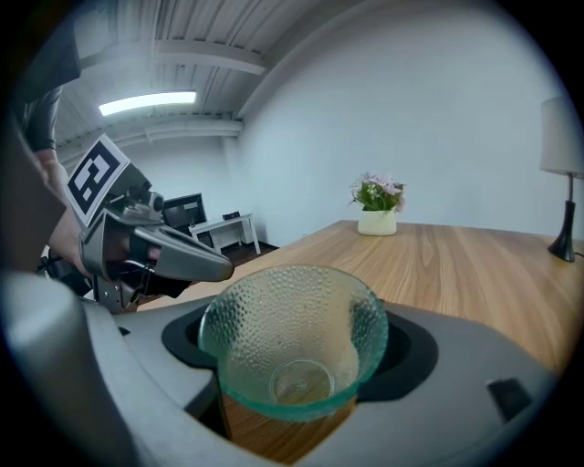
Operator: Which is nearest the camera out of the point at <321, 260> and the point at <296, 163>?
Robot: The point at <321, 260>.
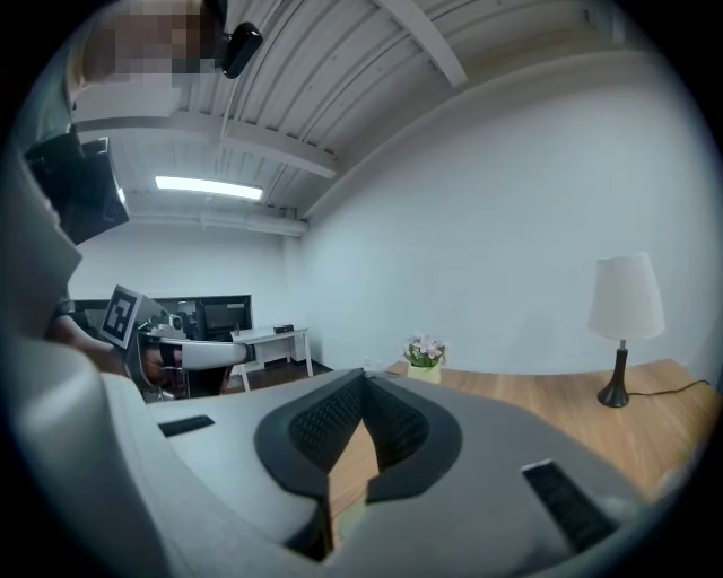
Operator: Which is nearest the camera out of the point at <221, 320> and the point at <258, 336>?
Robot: The point at <258, 336>.
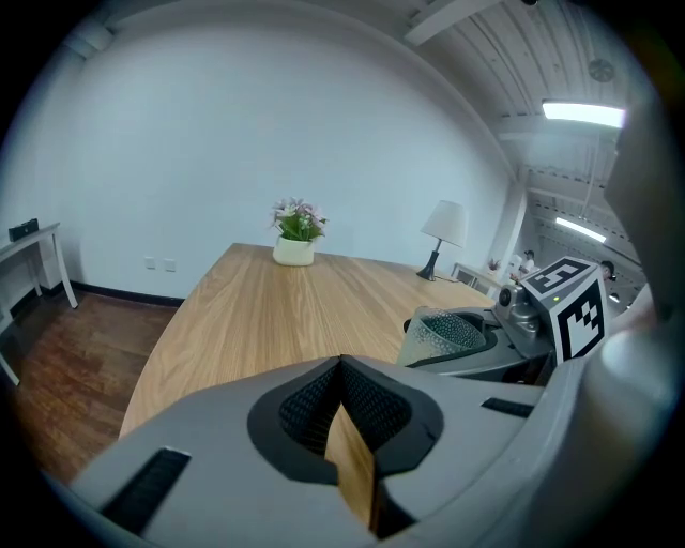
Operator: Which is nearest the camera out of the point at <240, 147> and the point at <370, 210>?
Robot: The point at <240, 147>.
